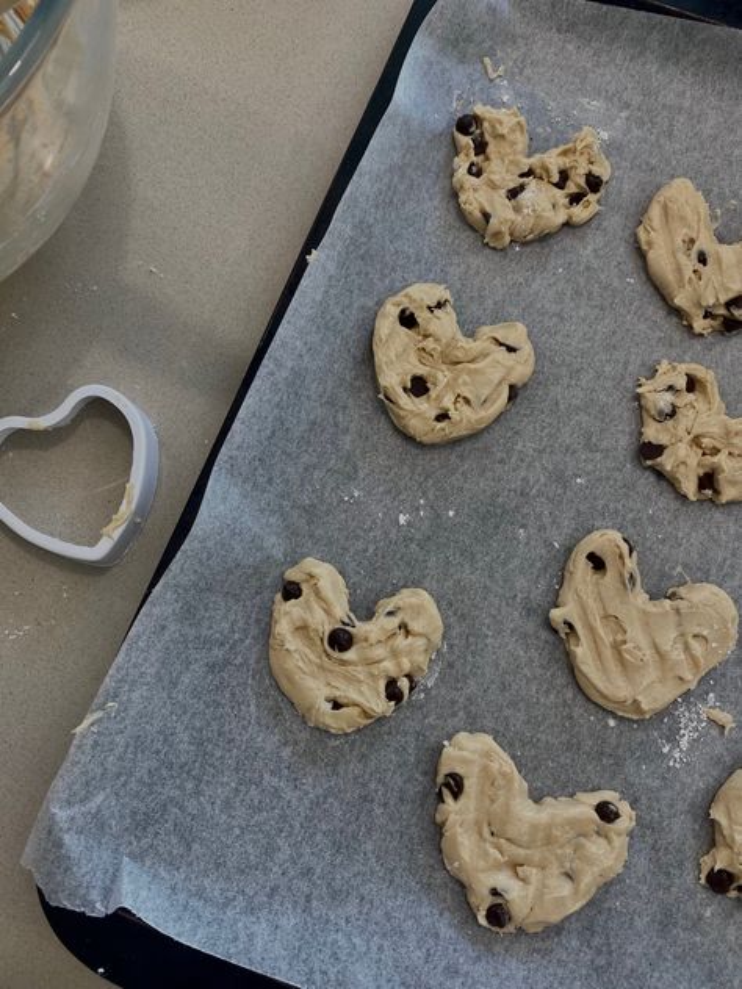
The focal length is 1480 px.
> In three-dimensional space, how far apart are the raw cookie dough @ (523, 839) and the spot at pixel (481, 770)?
roughly 2.7 centimeters
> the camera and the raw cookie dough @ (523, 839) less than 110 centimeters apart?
yes
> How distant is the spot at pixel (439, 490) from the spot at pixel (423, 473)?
roughly 0.8 centimeters
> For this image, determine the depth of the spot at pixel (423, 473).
roughly 53.4 centimeters
